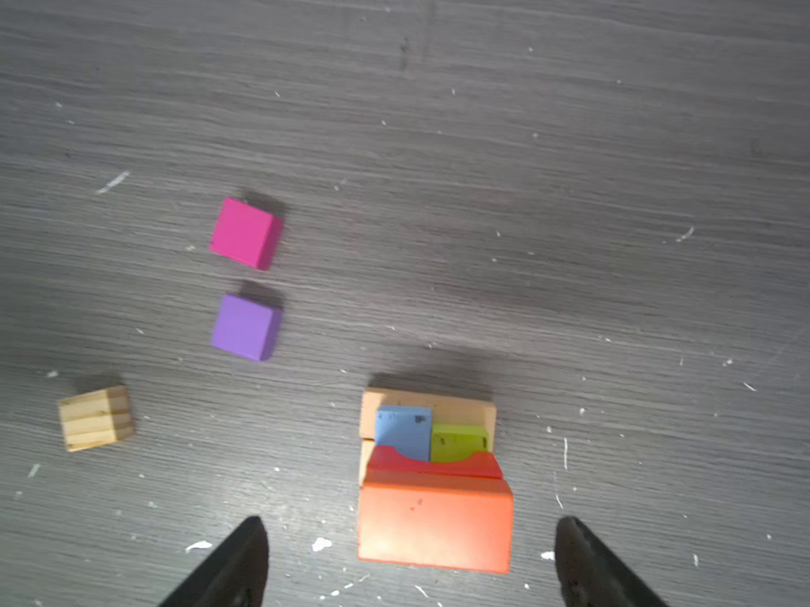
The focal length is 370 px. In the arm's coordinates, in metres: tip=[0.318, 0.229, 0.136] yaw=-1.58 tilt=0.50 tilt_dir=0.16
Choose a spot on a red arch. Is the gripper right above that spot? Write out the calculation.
Red arch: at (434, 465)
Spot straight below the gripper: (426, 432)
Error right in the image ≈ 0.005 m
Error up in the image ≈ -0.008 m
Image right, in the arm's axes = (cos(yaw), sin(yaw)) = (cos(-1.58), sin(-1.58)) = (-0.009, -1.000)
Image up, in the arm's axes = (-sin(yaw), cos(yaw)) = (1.000, -0.009)
Move = error right · image right + error up · image up = 0.005 · (-0.009, -1.000) + (-0.008) · (1.000, -0.009) = (-0.008, -0.005) m
New position = tip + move = (0.318, 0.229) + (-0.008, -0.005) = (0.310, 0.224) m
Distance to move = √((-0.008)² + (-0.005)²) = 0.009 m
Lined up (within 0.02 m)? 0.009 < 0.02, so yes
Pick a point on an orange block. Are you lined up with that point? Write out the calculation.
Orange block: at (434, 527)
Spot straight below the gripper: (426, 432)
Error right in the image ≈ 0.005 m
Error up in the image ≈ -0.023 m
Image right, in the arm's axes = (cos(yaw), sin(yaw)) = (cos(-1.58), sin(-1.58)) = (-0.009, -1.000)
Image up, in the arm's axes = (-sin(yaw), cos(yaw)) = (1.000, -0.009)
Move = error right · image right + error up · image up = 0.005 · (-0.009, -1.000) + (-0.023) · (1.000, -0.009) = (-0.023, -0.005) m
New position = tip + move = (0.318, 0.229) + (-0.023, -0.005) = (0.295, 0.224) m
Distance to move = √((-0.023)² + (-0.005)²) = 0.024 m
Lined up (within 0.02 m)? 0.024 ≥ 0.02, so no
